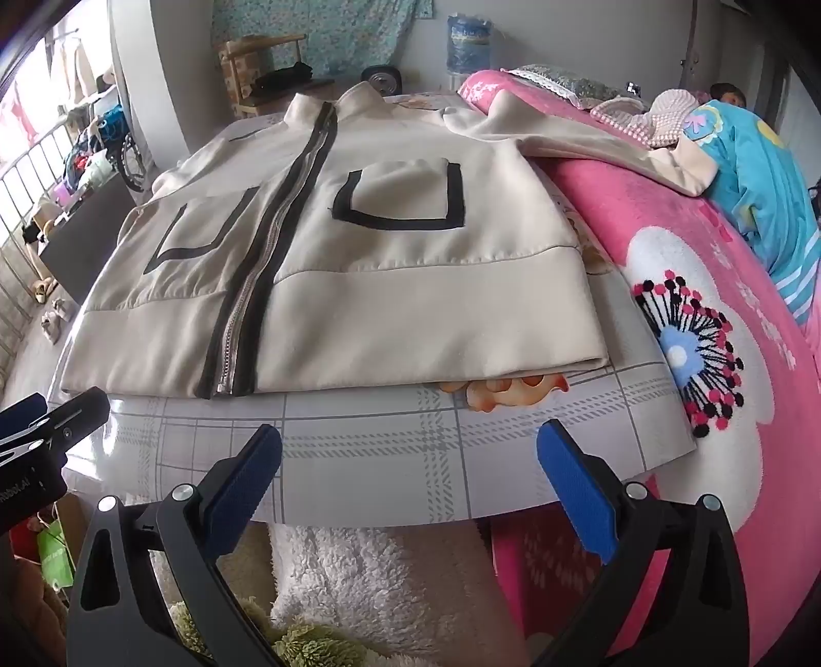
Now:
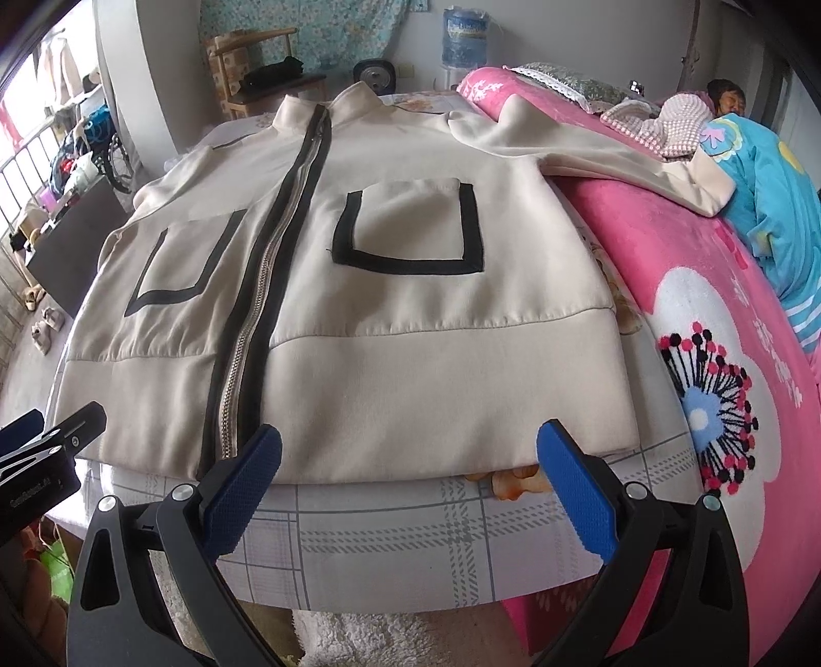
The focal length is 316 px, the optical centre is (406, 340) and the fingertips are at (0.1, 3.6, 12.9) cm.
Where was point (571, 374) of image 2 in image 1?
[539, 299]
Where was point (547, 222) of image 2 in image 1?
[523, 189]
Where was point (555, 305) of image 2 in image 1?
[525, 247]
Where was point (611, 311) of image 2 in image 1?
[576, 249]
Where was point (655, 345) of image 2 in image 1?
[628, 290]
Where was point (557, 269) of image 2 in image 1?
[529, 222]
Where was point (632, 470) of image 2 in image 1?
[607, 389]
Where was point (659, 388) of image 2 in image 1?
[630, 320]
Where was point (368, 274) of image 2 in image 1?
[363, 229]
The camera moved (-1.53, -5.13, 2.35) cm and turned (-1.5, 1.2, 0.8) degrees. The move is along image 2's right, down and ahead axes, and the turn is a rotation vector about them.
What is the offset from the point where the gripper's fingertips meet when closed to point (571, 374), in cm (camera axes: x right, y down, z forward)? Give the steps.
Same point in image 1: (539, 299)
Lens distortion: too large to triangulate
Estimated depth ≈ 16.5 cm
Right of the camera ≈ 9.6 cm
Down from the camera ≈ 2.0 cm
Offset = (right, down, depth) − fingertips = (9.6, 2.0, 16.5) − (0.1, 3.6, 12.9) = (9.5, -1.6, 3.6) cm
Would the fingertips close on that exact spot? no
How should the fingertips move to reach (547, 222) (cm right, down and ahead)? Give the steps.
Same point in image 1: (523, 189)
Lens distortion: too large to triangulate
Estimated depth ≈ 22.0 cm
Right of the camera ≈ 11.1 cm
Down from the camera ≈ -9.3 cm
Offset = (right, down, depth) − fingertips = (11.1, -9.3, 22.0) − (0.1, 3.6, 12.9) = (11.0, -12.9, 9.1) cm
Would the fingertips close on that exact spot? no
